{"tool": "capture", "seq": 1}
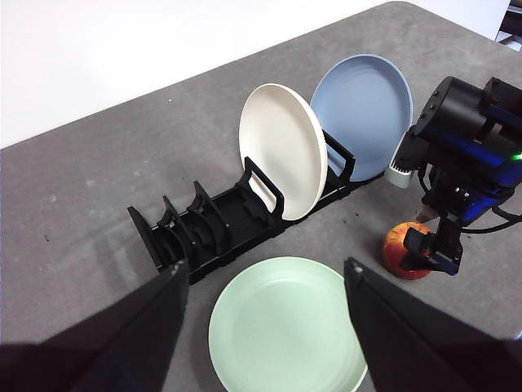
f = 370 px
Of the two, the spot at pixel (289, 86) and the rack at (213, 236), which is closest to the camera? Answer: rack at (213, 236)
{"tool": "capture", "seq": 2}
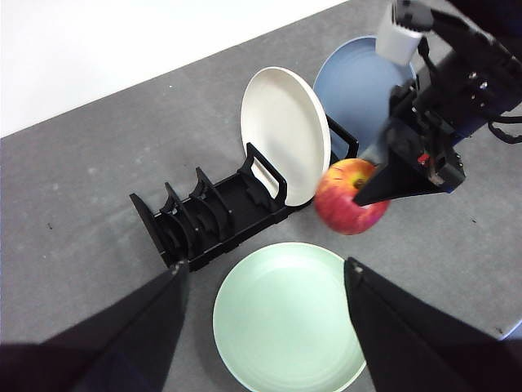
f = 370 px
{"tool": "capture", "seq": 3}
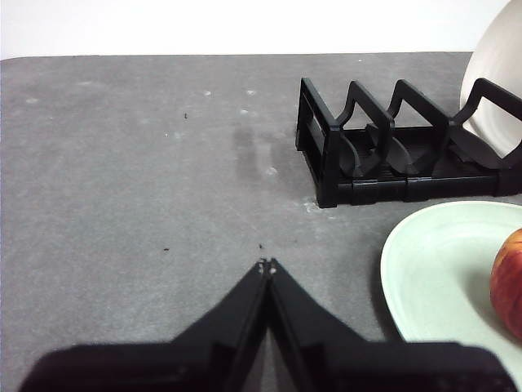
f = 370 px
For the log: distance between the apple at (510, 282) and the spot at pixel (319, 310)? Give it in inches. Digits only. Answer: 6.9
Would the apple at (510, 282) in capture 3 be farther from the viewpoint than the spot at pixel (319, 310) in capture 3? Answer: yes
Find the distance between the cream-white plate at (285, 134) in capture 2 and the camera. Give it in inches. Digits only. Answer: 21.8
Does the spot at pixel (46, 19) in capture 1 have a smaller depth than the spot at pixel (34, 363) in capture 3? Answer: no
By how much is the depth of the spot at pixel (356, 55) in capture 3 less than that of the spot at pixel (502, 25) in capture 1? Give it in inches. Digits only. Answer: 33.9
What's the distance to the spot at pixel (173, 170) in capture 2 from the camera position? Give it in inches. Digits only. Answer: 25.9
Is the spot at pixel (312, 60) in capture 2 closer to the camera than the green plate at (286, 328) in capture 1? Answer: no
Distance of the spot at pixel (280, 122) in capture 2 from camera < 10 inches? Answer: no
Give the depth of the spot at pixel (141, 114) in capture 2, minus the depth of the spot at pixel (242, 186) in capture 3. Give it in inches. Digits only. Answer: 15.9
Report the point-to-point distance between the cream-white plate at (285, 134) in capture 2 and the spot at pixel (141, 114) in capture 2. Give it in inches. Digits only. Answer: 14.1
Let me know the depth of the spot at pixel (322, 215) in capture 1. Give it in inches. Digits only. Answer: 23.5
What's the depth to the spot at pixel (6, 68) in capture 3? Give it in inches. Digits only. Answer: 23.9
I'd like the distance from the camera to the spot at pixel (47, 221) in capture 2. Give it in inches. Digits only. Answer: 23.8
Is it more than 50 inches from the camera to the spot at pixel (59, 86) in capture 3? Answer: no
